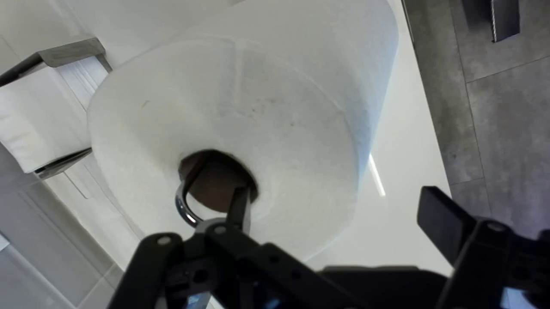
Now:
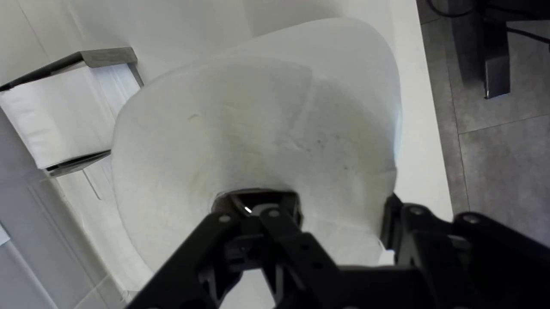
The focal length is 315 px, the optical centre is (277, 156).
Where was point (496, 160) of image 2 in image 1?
[507, 107]
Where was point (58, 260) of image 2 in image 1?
[61, 257]
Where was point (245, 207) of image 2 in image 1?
moved
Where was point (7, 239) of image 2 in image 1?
[7, 244]
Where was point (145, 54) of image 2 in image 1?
[112, 43]
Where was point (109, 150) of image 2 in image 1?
[90, 147]
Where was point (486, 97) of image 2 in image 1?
[494, 40]
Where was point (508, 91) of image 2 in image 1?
[517, 31]
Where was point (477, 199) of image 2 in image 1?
[488, 149]
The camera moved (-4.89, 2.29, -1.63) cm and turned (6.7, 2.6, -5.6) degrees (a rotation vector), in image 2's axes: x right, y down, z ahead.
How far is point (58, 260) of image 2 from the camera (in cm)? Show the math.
Match in image 1: (61, 257)
Lens distortion: small
Without the rotation = (61, 257) rotated by (-6.7, -2.6, 5.6) degrees = (18, 279)
Shift in x = 18 - 58 = -40 px
Pixels from centre = 18 - 277 = -259 px
Depth = (focal length × move right - pixels from centre × move ahead) / shift = (315 × (-4.89) - (-259) × (-1.63)) / (-40) = (-1540.35 - 422.17) / (-40) = -1962.52 / (-40) = 49.1 cm
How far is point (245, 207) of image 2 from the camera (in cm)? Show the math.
Match in image 1: it moved, so can't triangulate
Depth by eye ≈ 14.0 cm
